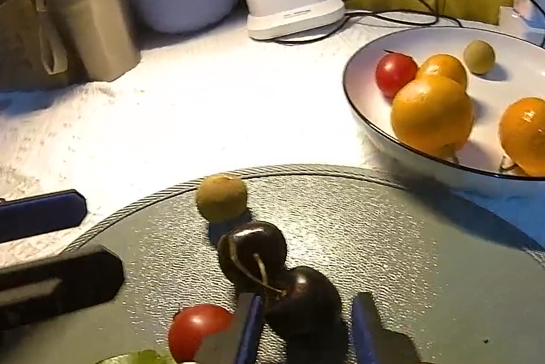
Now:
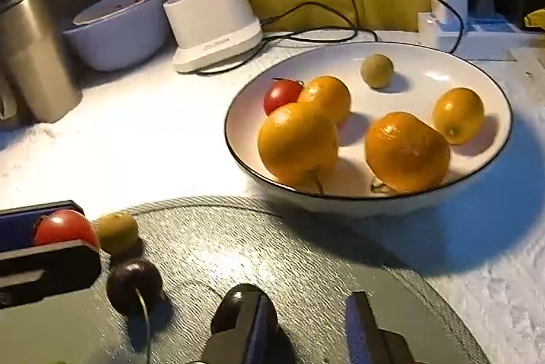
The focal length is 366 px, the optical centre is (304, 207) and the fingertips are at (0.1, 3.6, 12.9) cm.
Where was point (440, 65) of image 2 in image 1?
[540, 59]
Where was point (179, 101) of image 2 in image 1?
[258, 67]
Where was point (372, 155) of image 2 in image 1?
[509, 137]
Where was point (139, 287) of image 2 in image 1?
[259, 252]
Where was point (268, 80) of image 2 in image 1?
[378, 52]
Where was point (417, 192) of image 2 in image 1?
out of view
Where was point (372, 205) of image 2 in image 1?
[512, 185]
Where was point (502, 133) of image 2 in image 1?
out of view
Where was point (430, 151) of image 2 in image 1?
out of view
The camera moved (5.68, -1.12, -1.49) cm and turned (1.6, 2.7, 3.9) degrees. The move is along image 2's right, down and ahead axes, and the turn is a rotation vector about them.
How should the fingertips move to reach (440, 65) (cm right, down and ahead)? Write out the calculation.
Same point in image 1: (540, 59)
Lens distortion: too large to triangulate
Depth ~ 24.6 cm
Right of the camera ~ 10.2 cm
Down from the camera ~ -10.6 cm
From the fingertips = (right, down, depth) - fingertips = (10.2, -10.6, 24.6) - (0.1, 3.6, 12.9) = (10.1, -14.2, 11.7) cm
Would the fingertips close on that exact spot? no
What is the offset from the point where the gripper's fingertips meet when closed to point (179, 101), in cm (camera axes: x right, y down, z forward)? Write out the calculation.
Same point in image 1: (258, 67)
Lens distortion: too large to triangulate
Depth ~ 31.3 cm
Right of the camera ~ -11.4 cm
Down from the camera ~ -9.7 cm
From the fingertips = (right, down, depth) - fingertips = (-11.4, -9.7, 31.3) - (0.1, 3.6, 12.9) = (-11.5, -13.3, 18.4) cm
Would the fingertips close on that exact spot? no
